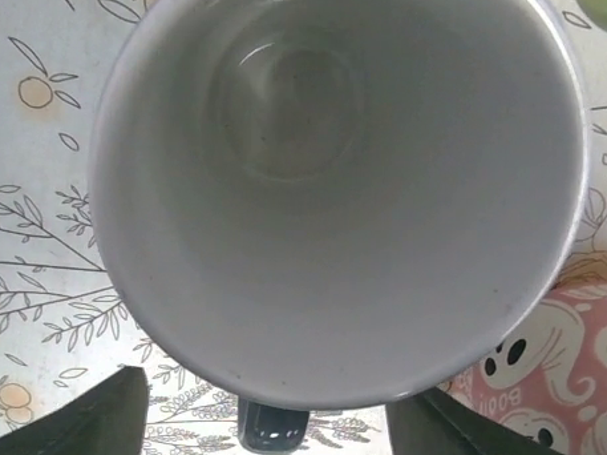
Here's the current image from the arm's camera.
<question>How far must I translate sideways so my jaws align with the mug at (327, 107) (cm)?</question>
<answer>Close to 1.4 centimetres right.</answer>
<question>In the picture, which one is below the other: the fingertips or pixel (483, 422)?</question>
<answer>In the picture, pixel (483, 422) is below the fingertips.</answer>
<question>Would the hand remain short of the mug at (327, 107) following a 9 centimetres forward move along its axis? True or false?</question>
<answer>False.</answer>
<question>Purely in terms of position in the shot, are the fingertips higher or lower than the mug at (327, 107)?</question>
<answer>The fingertips are lower in the shot.</answer>
